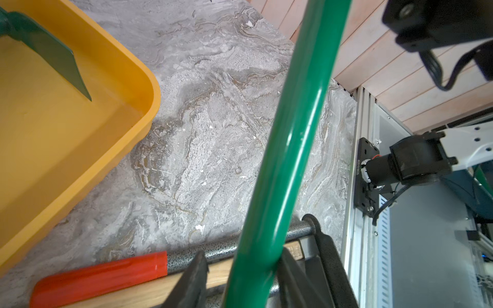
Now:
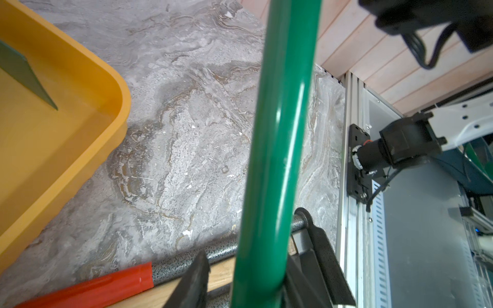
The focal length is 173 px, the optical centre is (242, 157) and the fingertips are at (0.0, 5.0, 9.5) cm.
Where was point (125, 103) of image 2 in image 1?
[156, 99]
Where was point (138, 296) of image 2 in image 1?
[153, 281]
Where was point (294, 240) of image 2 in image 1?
[301, 244]
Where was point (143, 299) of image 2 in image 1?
[157, 285]
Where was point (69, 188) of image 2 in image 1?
[98, 176]
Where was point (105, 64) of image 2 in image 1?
[140, 62]
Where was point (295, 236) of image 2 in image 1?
[303, 241]
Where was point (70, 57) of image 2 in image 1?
[108, 53]
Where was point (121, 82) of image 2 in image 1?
[154, 80]
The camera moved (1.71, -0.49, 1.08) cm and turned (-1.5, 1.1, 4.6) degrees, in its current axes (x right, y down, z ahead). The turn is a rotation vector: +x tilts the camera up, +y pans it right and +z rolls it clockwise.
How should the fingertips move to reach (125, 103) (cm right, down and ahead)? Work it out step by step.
Match in image 1: (156, 99)
Lens distortion: small
Corrected for the turn = (156, 99) rotated by (1.5, -1.1, -4.6) degrees = (146, 101)
Parallax in x = 146 - 125 = 21 px
Pixels from centre = 146 - 242 = -96 px
Depth = (focal length * move right - pixels from centre * move ahead) / parallax = (173 * 1.71 - (-96) * 1.08) / 21 = (295.83 - (-103.68)) / 21 = 399.51 / 21 = 19.0 cm
Right of the camera: about -12.8 cm
Down from the camera: about -5.6 cm
Offset = (right, down, depth) - fingertips = (-12.8, -5.6, 19.0) - (0.0, 5.0, 9.5) = (-12.8, -10.6, 9.5) cm
Would the fingertips close on that exact spot? no
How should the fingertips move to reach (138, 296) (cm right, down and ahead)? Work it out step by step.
Match in image 1: (153, 281)
Lens distortion: small
Corrected for the turn = (153, 281) rotated by (1.5, -1.1, -4.6) degrees = (160, 282)
Parallax in x = 160 - 138 = 22 px
Pixels from centre = 160 - 242 = -82 px
Depth = (focal length * move right - pixels from centre * move ahead) / parallax = (173 * 1.71 - (-82) * 1.08) / 22 = (295.83 - (-88.56)) / 22 = 384.39 / 22 = 17.5 cm
Right of the camera: about -10.5 cm
Down from the camera: about 13.2 cm
Offset = (right, down, depth) - fingertips = (-10.5, 13.2, 17.5) - (0.0, 5.0, 9.5) = (-10.5, 8.2, 8.0) cm
Would the fingertips close on that exact spot? no
